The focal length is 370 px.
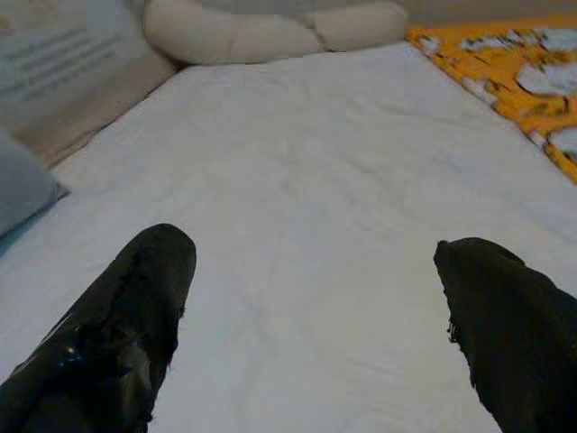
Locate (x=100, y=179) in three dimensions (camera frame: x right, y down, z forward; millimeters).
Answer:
(-282, -51, 547)

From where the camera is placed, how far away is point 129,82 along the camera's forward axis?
834mm

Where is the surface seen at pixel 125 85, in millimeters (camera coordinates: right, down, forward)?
(-367, -290, 820)

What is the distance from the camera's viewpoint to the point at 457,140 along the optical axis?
517 mm

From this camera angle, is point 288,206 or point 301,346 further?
point 288,206

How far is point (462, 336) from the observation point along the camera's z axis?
0.089 metres

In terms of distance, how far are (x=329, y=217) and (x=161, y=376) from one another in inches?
13.13

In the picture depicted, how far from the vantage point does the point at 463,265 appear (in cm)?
9.1

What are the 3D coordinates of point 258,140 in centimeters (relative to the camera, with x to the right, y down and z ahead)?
(-4.9, -11.9, 59.2)

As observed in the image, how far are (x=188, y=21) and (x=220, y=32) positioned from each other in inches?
3.43

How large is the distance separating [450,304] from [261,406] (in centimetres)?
19.0

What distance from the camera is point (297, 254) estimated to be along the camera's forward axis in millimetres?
357

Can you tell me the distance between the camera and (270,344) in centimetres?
27.9

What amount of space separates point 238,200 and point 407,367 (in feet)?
0.885

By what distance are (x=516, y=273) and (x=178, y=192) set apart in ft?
1.465

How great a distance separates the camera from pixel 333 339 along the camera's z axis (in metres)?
0.278

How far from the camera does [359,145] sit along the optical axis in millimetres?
539

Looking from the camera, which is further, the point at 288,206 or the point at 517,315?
the point at 288,206

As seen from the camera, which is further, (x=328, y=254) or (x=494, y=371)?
(x=328, y=254)

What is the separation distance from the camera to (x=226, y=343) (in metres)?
0.283

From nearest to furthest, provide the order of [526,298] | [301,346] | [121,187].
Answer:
[526,298], [301,346], [121,187]

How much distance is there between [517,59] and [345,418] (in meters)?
0.806

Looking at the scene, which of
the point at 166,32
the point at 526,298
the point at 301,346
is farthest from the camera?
the point at 166,32
